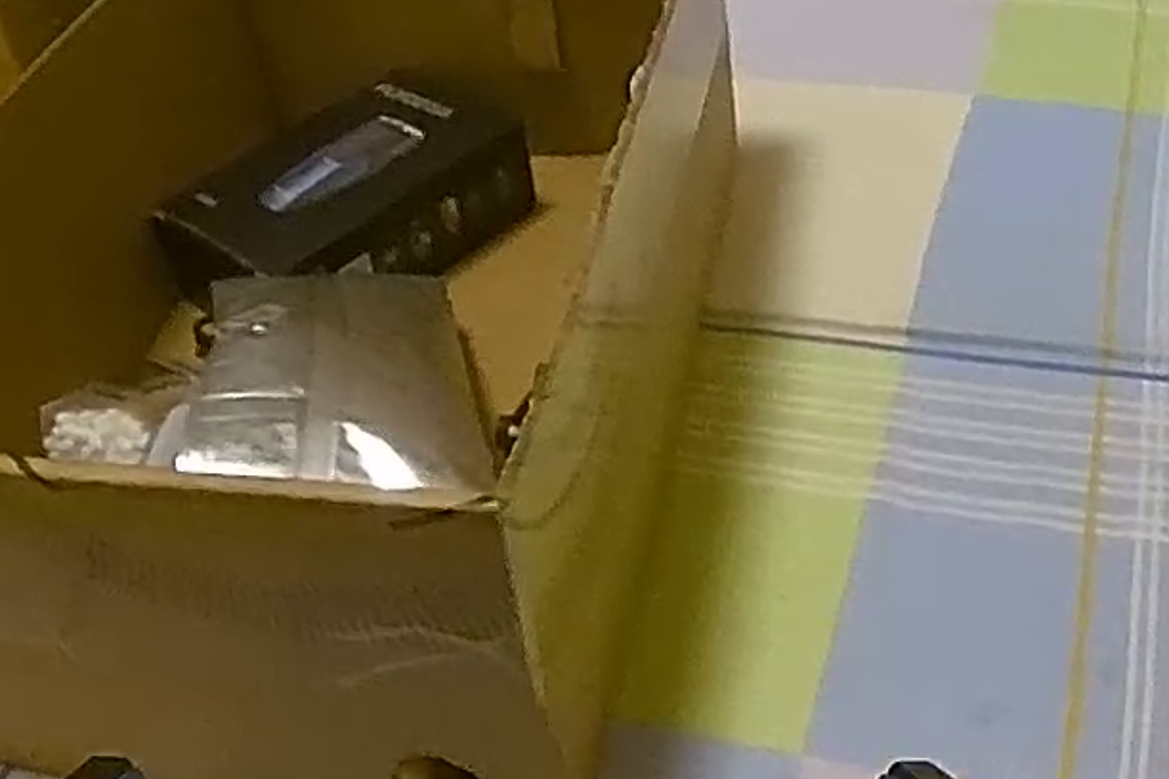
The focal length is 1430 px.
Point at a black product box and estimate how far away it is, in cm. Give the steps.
Location: (348, 199)
Opposite edges: (159, 207), (529, 163)
Size in the image = √((529 - 159)² + (207 - 163)²) = 373 px
Real size ≈ 14.2 cm
Distance from the camera = focal length · real size / size in the image = 1430 · 14.2 / 373 = 54.4 cm
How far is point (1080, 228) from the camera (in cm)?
51.2
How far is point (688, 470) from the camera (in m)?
0.454
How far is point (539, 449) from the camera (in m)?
0.292
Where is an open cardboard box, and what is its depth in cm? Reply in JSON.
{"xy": [209, 629], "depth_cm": 31.7}
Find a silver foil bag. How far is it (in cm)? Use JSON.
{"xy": [321, 390], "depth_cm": 36.9}
